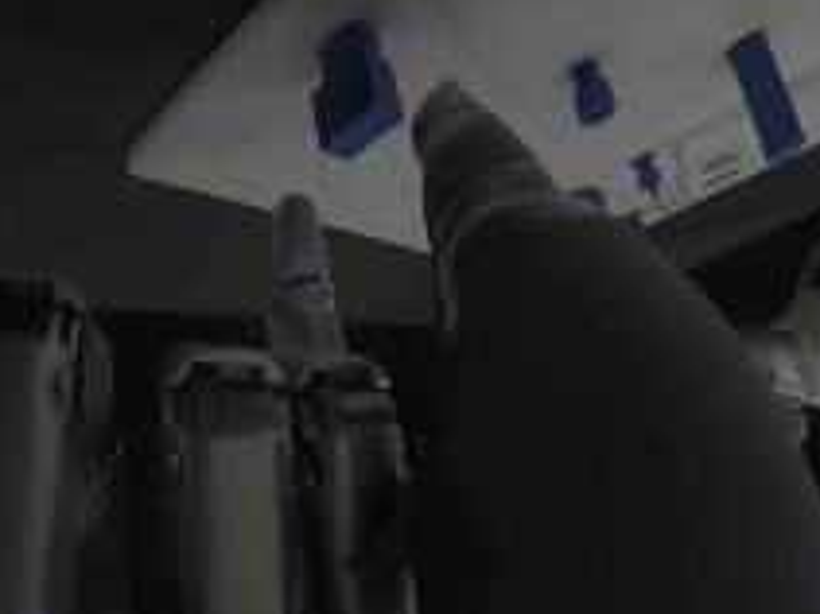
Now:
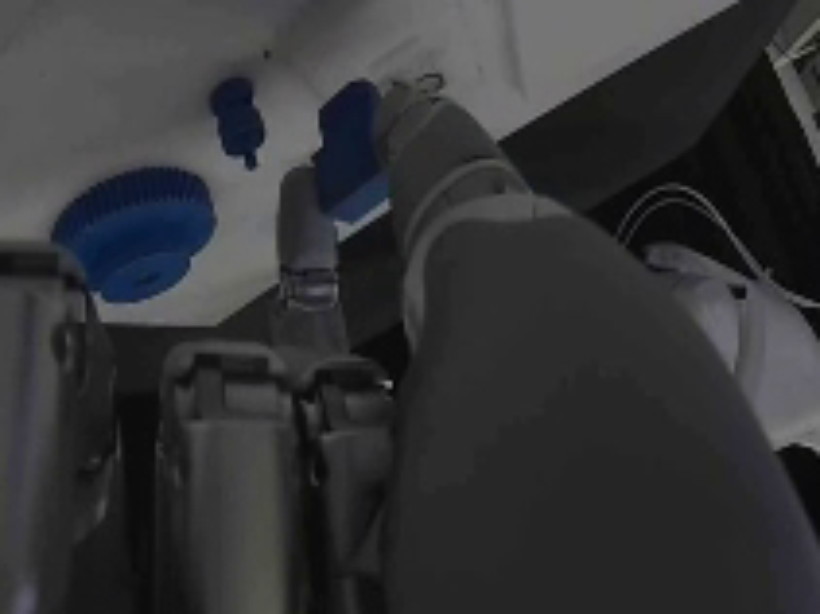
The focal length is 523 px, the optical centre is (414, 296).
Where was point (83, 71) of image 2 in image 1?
[602, 150]
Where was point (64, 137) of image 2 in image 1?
[572, 175]
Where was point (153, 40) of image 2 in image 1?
[634, 141]
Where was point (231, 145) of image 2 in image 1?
[647, 190]
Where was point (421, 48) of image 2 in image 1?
[735, 148]
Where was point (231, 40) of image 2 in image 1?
[660, 141]
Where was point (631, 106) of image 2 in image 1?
out of view
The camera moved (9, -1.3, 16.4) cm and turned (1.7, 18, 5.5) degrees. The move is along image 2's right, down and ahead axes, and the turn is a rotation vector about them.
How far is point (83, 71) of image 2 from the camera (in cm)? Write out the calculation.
In image 1: (602, 150)
Lens distortion: too large to triangulate
Estimated depth ≈ 11.0 cm
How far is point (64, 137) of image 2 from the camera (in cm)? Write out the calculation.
In image 1: (572, 175)
Lens distortion: too large to triangulate
Estimated depth ≈ 12.5 cm
